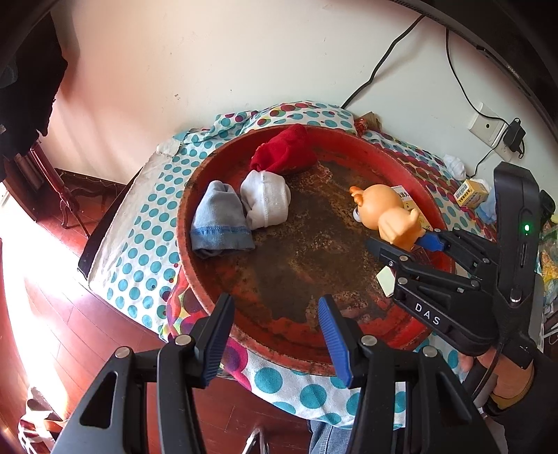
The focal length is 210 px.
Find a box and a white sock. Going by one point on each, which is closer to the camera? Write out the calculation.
Box: pixel (409, 200), depth ~ 23.9 cm
White sock: pixel (264, 191), depth ~ 20.4 cm
Depths: 20.4 < 23.9
Closer: white sock
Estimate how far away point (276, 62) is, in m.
0.336
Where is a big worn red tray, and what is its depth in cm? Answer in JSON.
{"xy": [303, 259], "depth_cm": 21.9}
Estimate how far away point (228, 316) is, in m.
0.099
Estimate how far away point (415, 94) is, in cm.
29.0
